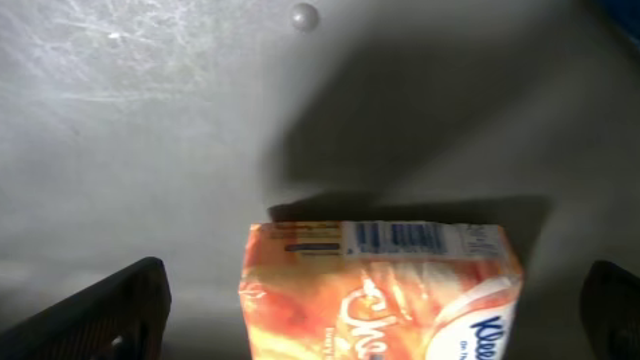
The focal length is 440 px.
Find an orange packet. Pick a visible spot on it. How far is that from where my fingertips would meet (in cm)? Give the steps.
Where the fingertips would meet: pixel (367, 283), depth ≈ 9.5 cm
Orange packet: pixel (376, 296), depth ≈ 11.1 cm
Forward = object depth - fingertip depth = 11.1 - 9.5 = 1.6 cm
Right of the fingertips ≈ 0.2 cm
Down from the fingertips ≈ 0.9 cm
Distance = sqrt(forward^2 + right^2 + down^2) = sqrt(1.6^2 + 0.2^2 + 0.9^2) = 1.8 cm
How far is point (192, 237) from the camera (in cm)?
13.5
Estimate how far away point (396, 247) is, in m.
0.118
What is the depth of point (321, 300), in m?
0.110
